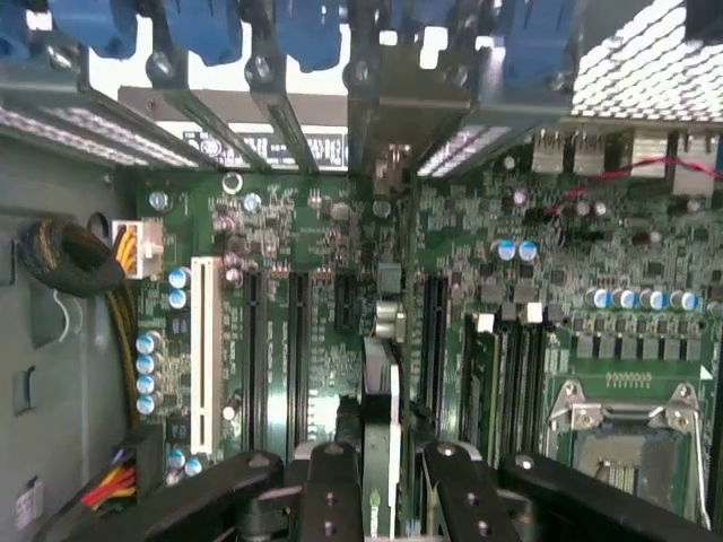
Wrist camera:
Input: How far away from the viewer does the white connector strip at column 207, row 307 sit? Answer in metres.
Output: That's 0.192 m.
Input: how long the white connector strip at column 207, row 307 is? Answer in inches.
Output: Probably 3.4 in.
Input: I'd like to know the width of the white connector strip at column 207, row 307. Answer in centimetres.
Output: My estimate is 1.3 cm.
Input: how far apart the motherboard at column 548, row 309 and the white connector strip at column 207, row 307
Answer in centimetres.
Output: Roughly 15.0 cm in a straight line.
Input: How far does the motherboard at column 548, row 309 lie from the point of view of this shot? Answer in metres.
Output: It's roughly 0.198 m from the lens.
